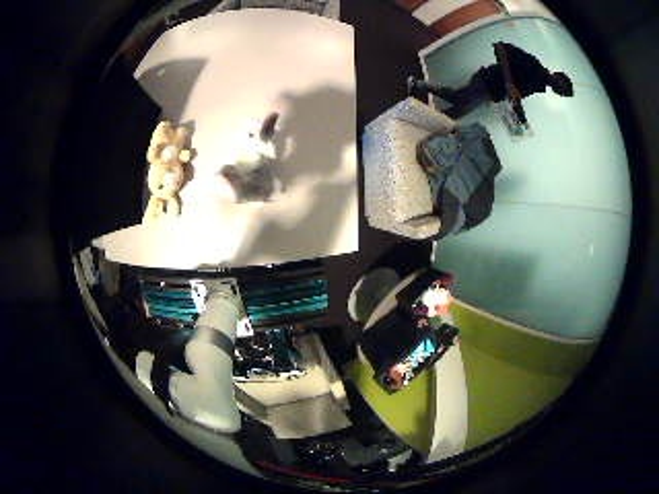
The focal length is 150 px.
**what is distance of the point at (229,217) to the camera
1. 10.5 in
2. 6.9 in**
1

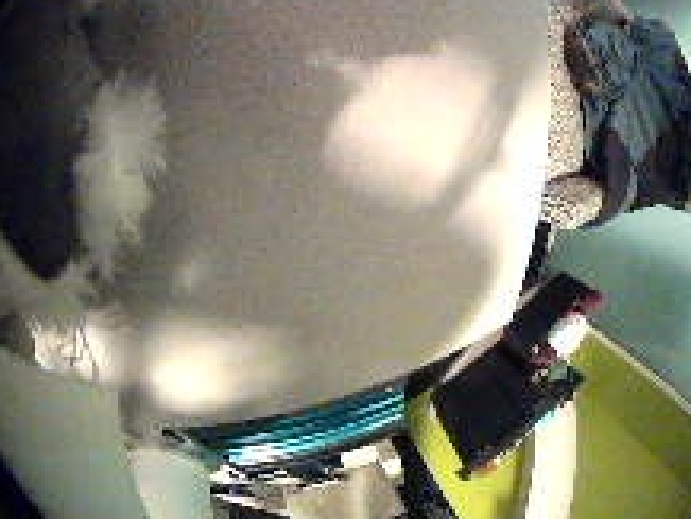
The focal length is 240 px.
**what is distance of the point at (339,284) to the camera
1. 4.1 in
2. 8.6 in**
1

